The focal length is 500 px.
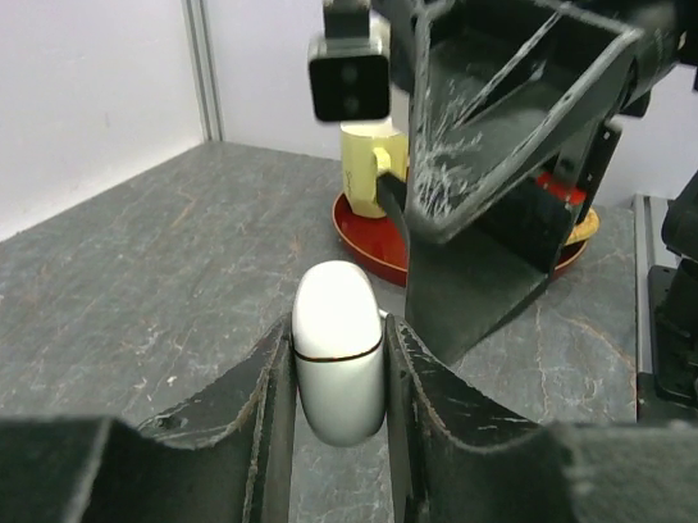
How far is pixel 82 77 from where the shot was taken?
69.9 cm

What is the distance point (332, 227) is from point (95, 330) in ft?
0.96

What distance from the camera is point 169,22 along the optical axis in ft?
2.67

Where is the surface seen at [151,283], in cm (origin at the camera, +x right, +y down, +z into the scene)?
(-20.9, 2.4, 53.2)

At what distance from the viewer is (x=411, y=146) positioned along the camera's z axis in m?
0.14

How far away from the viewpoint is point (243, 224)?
25.21 inches

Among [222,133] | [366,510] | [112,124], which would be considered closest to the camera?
[366,510]

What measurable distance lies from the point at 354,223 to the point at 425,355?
515 millimetres

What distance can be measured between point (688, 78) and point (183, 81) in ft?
2.49

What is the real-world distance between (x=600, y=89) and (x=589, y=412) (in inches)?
12.52

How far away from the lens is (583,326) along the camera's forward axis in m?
0.47

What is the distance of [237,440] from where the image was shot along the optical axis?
2.58 inches

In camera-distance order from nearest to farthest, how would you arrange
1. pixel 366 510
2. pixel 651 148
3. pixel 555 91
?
pixel 555 91 < pixel 366 510 < pixel 651 148

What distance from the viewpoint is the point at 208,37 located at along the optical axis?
2.847 feet

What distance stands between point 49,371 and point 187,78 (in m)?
0.62

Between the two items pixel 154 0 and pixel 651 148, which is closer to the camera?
pixel 651 148

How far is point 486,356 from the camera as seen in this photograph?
436 millimetres

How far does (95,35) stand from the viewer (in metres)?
0.70

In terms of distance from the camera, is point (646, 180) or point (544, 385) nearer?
point (544, 385)

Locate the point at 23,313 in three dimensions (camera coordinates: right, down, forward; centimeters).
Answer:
(-32.0, 5.1, 49.0)

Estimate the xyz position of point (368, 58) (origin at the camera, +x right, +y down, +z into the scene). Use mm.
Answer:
(10, -101, 249)

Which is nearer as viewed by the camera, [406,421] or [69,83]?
[406,421]

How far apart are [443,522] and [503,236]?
0.593 feet
